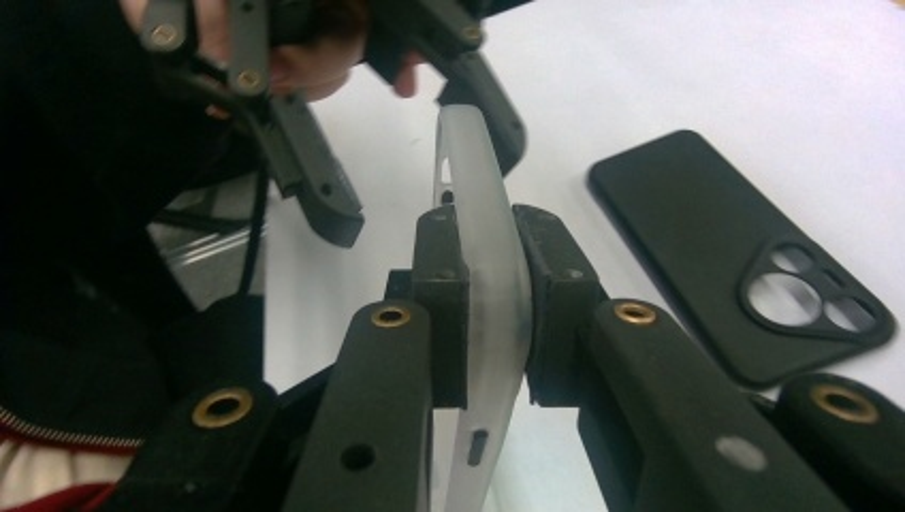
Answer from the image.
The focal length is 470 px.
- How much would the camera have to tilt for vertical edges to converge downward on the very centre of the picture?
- 39 degrees
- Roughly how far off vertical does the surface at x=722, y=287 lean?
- 90 degrees
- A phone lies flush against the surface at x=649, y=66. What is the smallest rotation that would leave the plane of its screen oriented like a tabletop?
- 0 degrees
